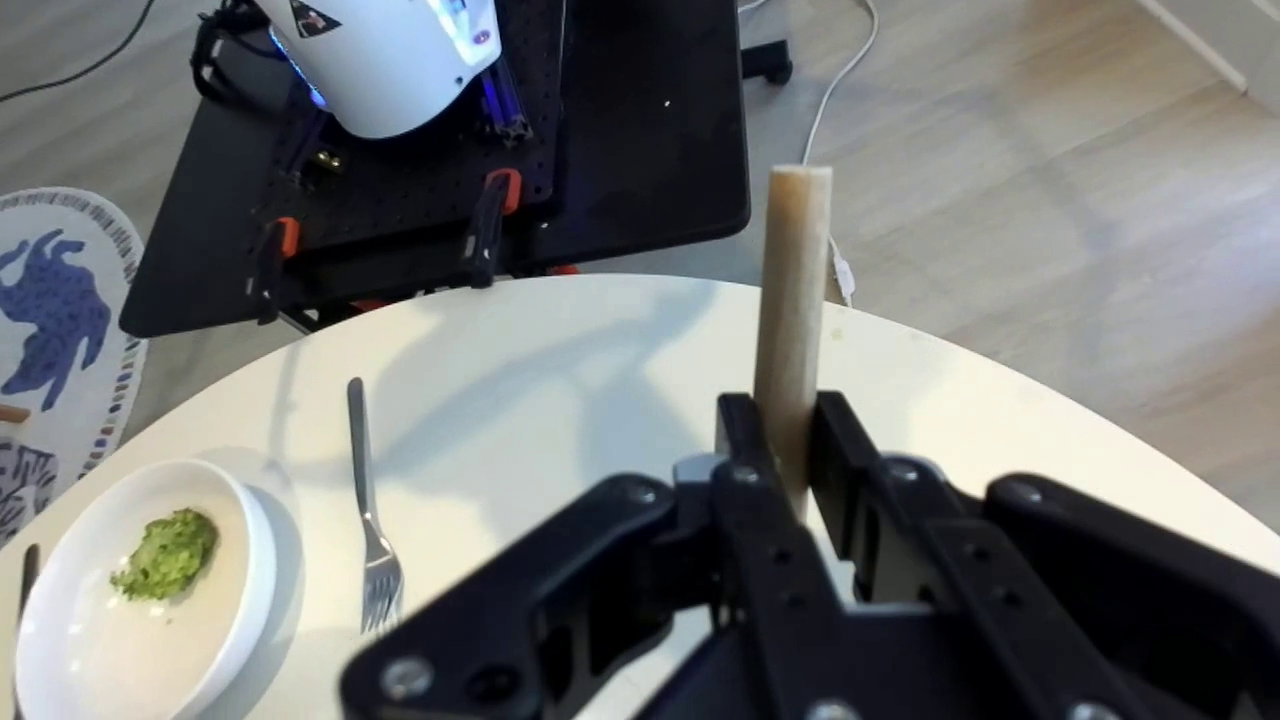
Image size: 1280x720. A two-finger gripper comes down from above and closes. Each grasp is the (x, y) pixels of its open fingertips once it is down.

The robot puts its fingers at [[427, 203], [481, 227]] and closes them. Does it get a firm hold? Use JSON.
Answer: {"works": false, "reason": "finger_hits_object"}

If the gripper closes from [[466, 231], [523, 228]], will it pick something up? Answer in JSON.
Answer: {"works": true}

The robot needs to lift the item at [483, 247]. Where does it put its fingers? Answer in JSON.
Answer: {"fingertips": [[467, 217], [527, 239]]}

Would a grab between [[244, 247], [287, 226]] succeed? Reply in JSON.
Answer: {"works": false, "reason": "off_balance"}

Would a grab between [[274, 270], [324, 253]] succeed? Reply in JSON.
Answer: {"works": false, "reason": "finger_hits_object"}

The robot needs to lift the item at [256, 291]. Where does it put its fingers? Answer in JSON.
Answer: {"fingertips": [[247, 263], [301, 231]]}

